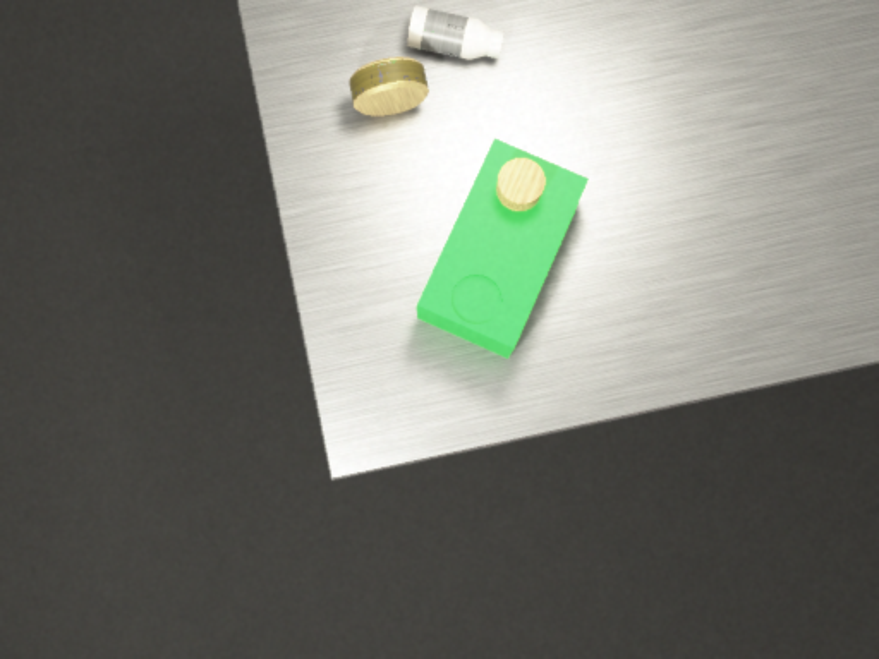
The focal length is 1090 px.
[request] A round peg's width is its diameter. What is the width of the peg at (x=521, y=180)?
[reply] Around 4.8 cm
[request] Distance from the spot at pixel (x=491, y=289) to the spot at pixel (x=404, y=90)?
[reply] Around 23.8 cm
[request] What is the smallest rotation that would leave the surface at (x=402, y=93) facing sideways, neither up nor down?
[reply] Around 2 degrees
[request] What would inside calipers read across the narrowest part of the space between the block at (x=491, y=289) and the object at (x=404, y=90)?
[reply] Around 9.4 cm
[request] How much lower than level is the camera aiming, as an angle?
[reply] Around 81 degrees
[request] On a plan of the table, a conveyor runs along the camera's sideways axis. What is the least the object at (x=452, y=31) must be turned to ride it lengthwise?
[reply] Around 12 degrees
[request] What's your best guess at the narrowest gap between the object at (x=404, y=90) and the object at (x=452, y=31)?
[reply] Around 3.1 cm
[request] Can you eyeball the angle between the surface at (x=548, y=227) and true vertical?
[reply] Around 90 degrees
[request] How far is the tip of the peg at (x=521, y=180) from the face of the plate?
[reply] Around 3.0 cm
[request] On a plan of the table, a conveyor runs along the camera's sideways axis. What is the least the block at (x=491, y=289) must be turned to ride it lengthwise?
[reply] Around 66 degrees
